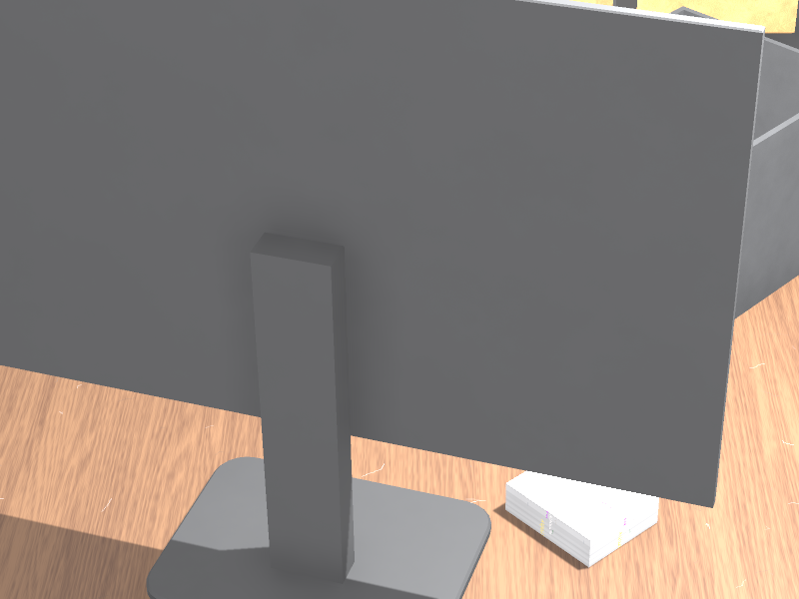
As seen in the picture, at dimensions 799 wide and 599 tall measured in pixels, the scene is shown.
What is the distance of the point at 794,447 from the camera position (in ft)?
4.937

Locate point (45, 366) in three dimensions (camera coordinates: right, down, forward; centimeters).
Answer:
(-25.4, 4.8, 138.3)

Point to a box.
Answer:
[580,513]

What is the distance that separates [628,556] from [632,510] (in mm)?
34

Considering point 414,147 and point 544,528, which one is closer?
point 414,147

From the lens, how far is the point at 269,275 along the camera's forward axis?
1.236 metres

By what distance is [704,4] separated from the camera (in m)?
3.490

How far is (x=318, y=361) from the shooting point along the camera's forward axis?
126.2 cm

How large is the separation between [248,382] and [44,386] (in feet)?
1.035

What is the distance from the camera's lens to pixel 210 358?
1.328 meters

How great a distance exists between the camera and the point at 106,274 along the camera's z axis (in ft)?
4.317

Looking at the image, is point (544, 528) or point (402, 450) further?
point (402, 450)

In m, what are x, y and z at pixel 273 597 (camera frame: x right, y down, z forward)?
(-0.089, 0.210, 1.357)

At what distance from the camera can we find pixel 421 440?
51.42 inches

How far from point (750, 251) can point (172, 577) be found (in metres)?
0.572

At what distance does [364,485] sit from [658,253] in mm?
385

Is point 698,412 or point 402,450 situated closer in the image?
point 698,412

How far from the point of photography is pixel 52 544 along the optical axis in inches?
55.95
